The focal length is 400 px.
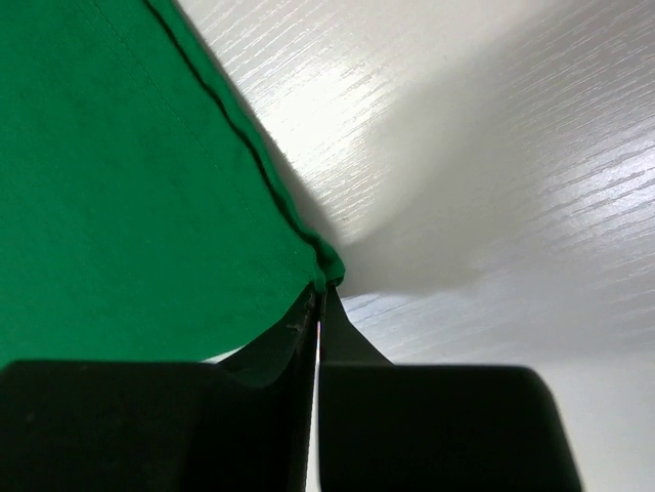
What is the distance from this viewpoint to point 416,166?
4.90 inches

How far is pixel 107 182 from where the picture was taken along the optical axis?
15.5 cm

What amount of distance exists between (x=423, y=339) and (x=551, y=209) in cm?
6.5

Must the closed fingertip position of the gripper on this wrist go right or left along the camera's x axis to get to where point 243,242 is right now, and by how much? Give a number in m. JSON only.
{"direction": "left", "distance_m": 0.029}

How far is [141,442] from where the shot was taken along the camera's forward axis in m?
0.030

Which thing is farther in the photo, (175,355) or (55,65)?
(175,355)

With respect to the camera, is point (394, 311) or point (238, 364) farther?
point (394, 311)

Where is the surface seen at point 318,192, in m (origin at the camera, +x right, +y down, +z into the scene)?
(-0.006, -0.017, 0.136)

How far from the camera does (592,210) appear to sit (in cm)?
11.8

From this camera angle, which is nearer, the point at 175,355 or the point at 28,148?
the point at 28,148

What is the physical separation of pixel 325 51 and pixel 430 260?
7.4 cm

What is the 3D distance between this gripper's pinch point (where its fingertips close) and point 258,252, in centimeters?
2.8

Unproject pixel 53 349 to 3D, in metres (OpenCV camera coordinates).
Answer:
(-0.151, 0.056, 0.211)

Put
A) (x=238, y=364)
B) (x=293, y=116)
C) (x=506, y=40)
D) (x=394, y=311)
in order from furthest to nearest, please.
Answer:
(x=394, y=311)
(x=293, y=116)
(x=506, y=40)
(x=238, y=364)

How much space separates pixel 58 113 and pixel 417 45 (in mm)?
130

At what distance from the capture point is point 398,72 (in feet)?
0.374

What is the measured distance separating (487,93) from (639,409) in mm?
125

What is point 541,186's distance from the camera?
0.387 ft

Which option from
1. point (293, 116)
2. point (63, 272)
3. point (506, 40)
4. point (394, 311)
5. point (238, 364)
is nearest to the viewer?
point (238, 364)

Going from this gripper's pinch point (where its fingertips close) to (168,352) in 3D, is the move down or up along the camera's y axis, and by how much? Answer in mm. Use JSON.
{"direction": "down", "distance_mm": 33}

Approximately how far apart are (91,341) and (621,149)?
235 mm

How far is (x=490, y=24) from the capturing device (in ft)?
0.340

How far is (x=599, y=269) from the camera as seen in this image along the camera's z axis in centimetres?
12.5

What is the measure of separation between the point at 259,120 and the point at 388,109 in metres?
0.042

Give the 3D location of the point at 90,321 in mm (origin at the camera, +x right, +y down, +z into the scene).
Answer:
(-120, 38, 194)

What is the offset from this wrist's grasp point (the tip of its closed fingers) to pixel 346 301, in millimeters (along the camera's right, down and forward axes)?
(10, 3, 4)

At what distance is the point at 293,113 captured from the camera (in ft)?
0.415
